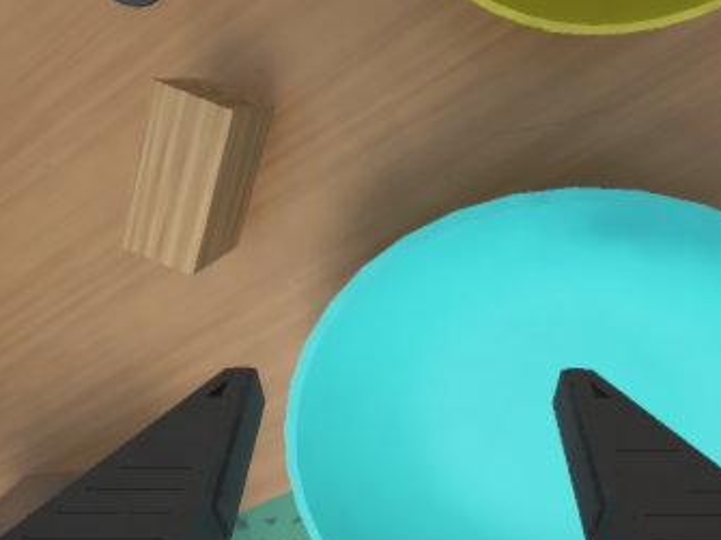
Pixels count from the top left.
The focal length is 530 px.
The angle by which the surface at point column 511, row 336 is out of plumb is 90 degrees.
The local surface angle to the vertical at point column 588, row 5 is 26 degrees.
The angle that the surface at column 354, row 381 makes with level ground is 42 degrees.
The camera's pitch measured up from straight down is 25 degrees.
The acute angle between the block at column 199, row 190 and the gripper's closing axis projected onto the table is 70 degrees.
